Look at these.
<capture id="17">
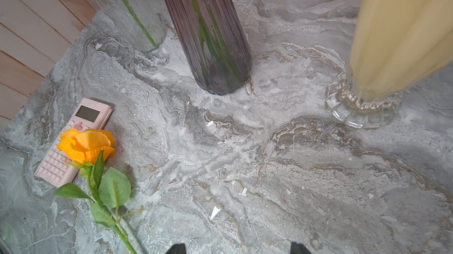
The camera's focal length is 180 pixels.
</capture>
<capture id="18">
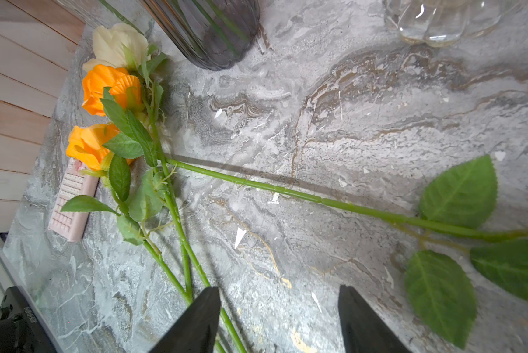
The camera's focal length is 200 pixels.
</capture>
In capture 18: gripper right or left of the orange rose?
right
